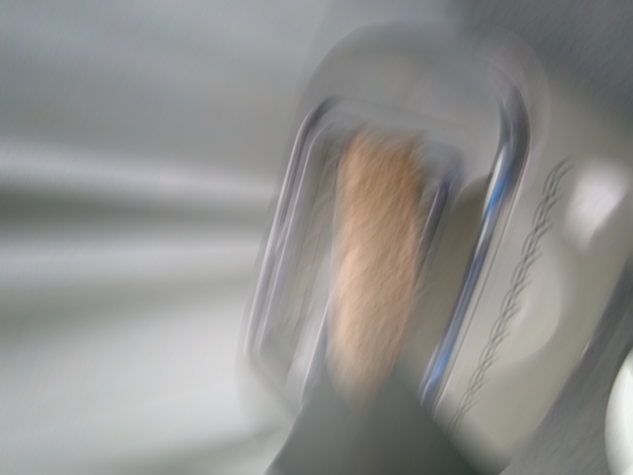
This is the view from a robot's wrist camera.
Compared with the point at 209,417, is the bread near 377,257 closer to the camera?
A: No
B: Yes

B

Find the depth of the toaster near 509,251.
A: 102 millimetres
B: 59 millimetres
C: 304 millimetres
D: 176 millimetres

D

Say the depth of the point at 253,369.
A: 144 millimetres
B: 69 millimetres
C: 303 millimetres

C

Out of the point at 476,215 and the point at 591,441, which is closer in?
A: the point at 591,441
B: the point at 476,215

B

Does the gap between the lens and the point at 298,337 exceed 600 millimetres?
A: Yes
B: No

B

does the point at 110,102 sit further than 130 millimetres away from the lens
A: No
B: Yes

B

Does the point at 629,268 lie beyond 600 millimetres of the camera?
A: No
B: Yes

A

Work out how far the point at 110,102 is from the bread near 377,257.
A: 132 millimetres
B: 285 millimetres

B

